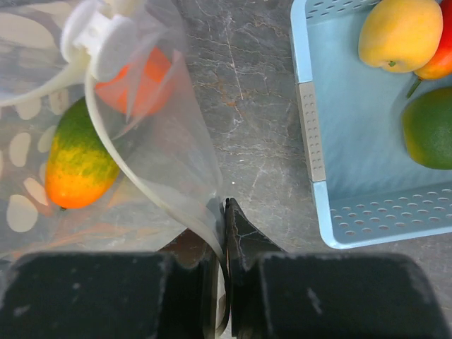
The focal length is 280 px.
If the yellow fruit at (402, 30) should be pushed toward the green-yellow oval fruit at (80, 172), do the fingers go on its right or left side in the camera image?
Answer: Right
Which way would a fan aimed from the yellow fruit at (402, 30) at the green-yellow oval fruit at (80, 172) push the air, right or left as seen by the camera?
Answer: Left
